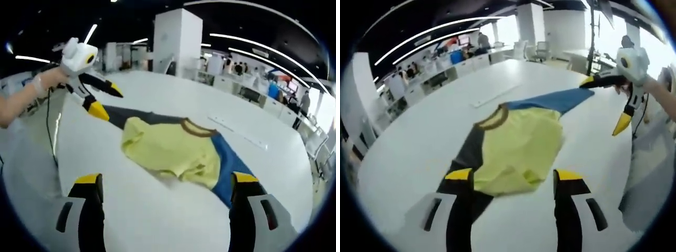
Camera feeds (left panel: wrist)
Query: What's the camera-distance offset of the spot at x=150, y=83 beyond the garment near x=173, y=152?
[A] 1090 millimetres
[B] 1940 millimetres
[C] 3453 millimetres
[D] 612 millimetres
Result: D
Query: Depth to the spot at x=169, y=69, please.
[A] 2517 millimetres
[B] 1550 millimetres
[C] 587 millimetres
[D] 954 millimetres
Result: A
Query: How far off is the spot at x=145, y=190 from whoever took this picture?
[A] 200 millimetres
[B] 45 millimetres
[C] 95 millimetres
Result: A
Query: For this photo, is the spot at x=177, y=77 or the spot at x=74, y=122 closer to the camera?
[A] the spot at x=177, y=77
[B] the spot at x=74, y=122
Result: B
